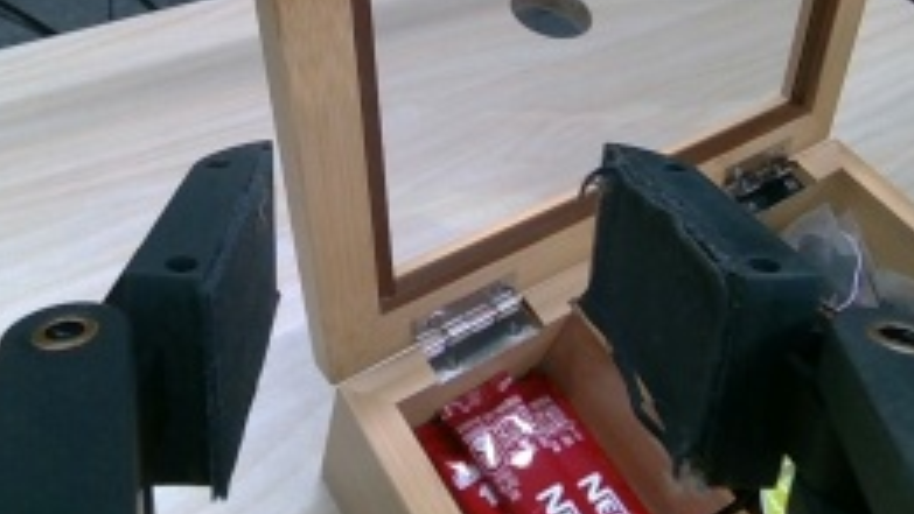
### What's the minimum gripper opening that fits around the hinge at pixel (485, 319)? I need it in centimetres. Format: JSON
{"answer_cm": 1.8}

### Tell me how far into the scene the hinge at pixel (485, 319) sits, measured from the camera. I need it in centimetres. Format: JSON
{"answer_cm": 23.1}

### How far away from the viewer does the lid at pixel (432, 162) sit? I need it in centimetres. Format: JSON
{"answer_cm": 20.9}

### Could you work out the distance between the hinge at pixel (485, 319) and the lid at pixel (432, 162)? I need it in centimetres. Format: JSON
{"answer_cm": 5.5}

